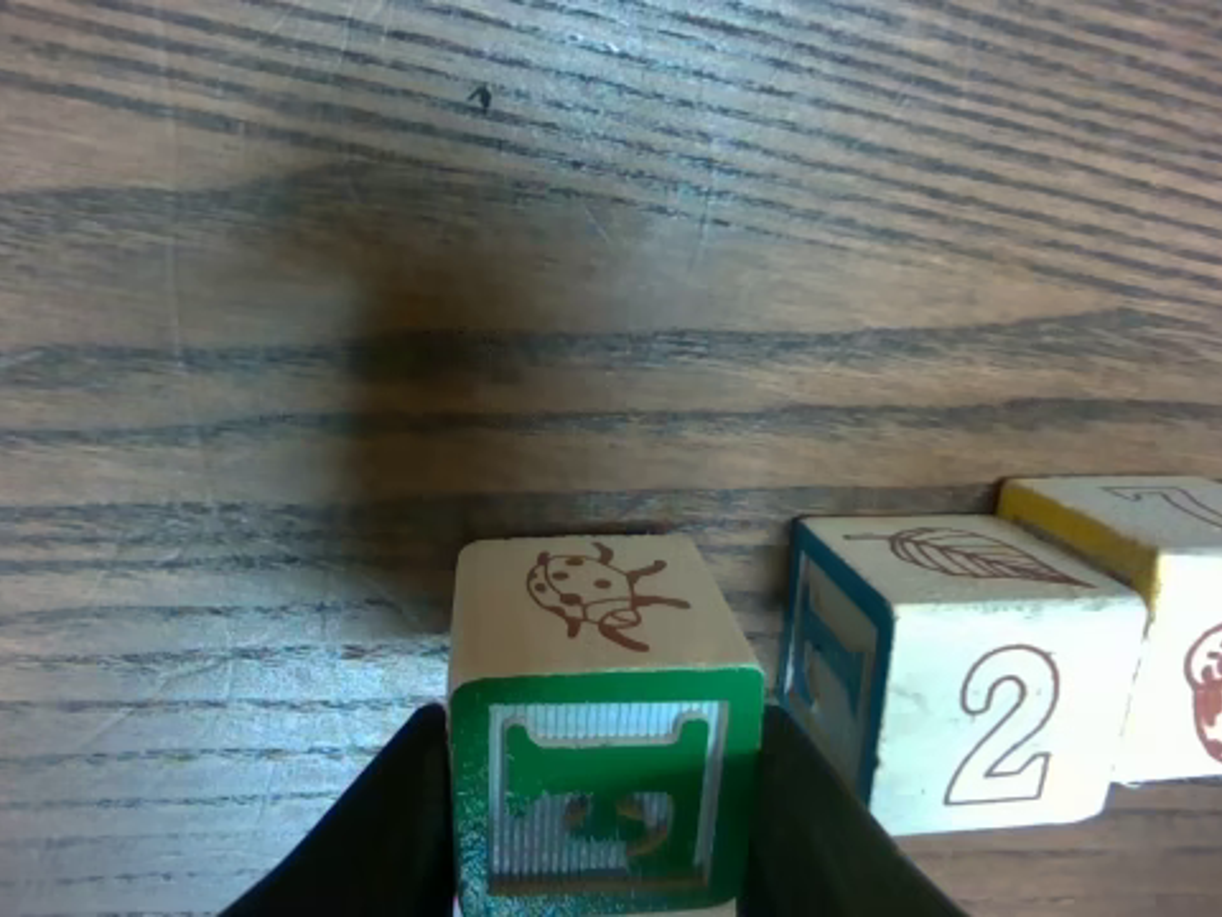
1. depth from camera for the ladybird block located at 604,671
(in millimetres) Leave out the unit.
77
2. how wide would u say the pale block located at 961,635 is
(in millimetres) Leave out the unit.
42
